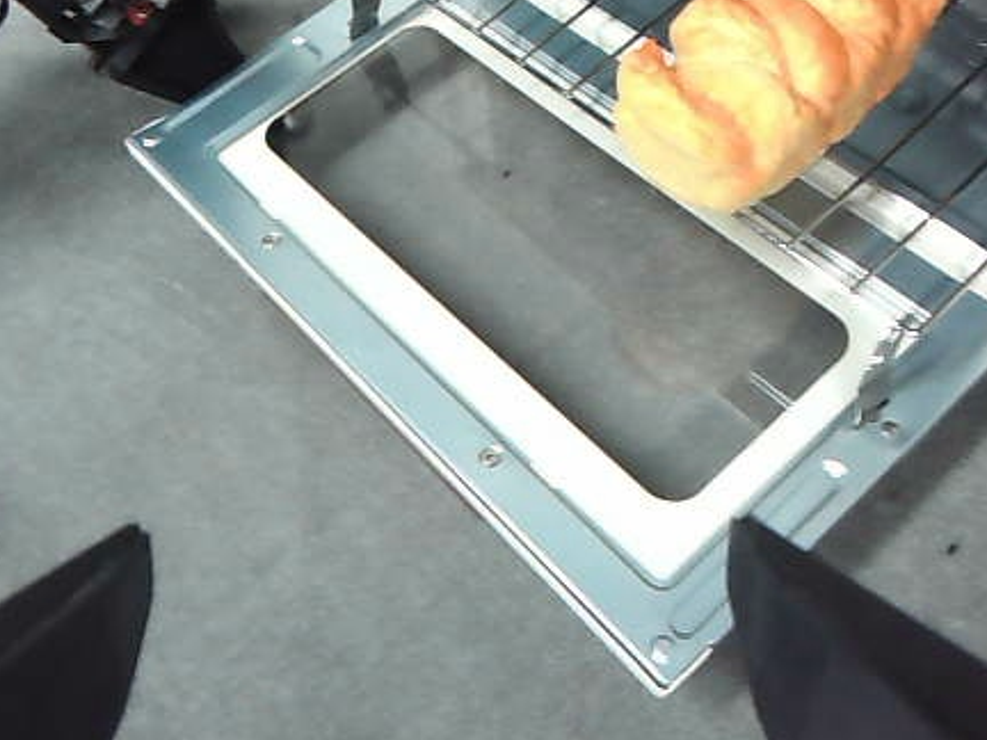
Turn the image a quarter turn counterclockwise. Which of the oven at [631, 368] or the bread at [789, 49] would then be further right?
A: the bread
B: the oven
B
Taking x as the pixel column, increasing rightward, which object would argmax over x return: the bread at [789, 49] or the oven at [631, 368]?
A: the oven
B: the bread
B
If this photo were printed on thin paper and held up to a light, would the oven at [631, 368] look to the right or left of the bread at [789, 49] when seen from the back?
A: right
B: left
A
